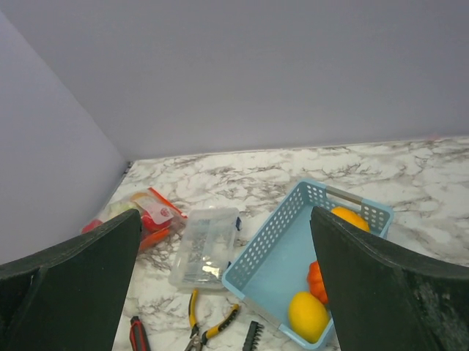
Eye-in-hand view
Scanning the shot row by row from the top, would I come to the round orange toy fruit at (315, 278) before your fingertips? No.
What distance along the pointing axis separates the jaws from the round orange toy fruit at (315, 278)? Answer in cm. About 11.0 cm.
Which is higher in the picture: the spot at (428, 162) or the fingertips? The spot at (428, 162).
